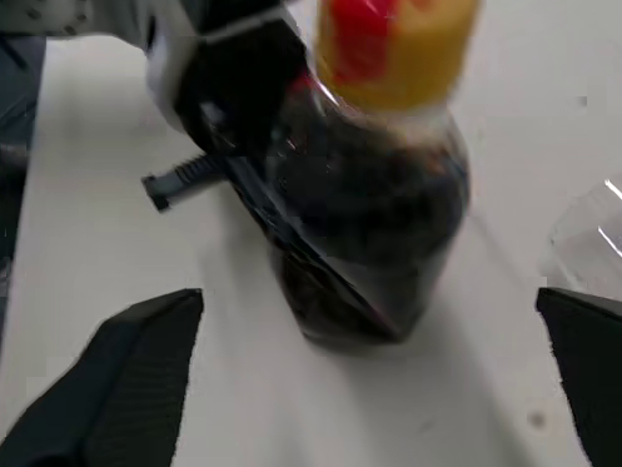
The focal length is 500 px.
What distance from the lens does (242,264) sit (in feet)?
0.78

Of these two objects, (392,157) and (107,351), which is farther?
(392,157)

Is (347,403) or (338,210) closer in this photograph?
(338,210)

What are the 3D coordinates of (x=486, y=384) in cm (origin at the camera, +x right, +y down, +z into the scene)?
(7.2, 6.2, 20.1)

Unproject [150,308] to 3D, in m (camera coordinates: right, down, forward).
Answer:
(-0.027, 0.013, 0.085)

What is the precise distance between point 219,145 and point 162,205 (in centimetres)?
4.2

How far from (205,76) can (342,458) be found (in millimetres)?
144

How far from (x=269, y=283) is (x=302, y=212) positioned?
11.1 cm

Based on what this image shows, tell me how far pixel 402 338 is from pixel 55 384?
15.6cm

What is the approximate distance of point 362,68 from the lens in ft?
0.28

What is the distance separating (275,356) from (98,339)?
0.457ft

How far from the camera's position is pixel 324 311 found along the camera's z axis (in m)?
0.18

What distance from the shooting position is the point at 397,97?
88 mm

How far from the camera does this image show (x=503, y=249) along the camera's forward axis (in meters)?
0.24

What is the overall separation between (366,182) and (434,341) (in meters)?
0.12

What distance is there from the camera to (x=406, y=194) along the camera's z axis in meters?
0.12

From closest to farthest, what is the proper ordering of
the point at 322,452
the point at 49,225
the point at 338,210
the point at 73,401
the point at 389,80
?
the point at 73,401 < the point at 389,80 < the point at 338,210 < the point at 322,452 < the point at 49,225

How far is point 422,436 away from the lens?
187 millimetres

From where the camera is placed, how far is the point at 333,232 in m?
0.12

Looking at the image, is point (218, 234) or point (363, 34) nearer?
point (363, 34)

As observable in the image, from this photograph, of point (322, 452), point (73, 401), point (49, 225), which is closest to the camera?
point (73, 401)

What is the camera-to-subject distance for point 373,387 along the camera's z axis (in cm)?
19.9

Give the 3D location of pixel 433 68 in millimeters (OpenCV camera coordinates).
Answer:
(20, -27, 84)
